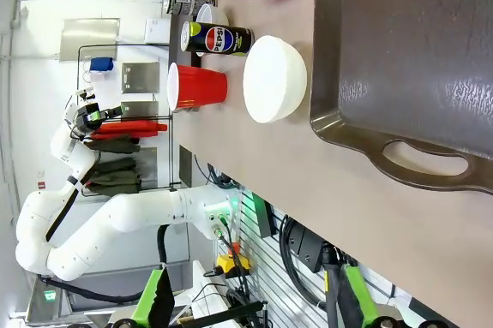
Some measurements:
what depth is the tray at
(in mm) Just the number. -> 225
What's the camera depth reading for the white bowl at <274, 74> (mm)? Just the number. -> 352
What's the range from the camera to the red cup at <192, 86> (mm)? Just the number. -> 561
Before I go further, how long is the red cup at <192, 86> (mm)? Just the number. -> 120
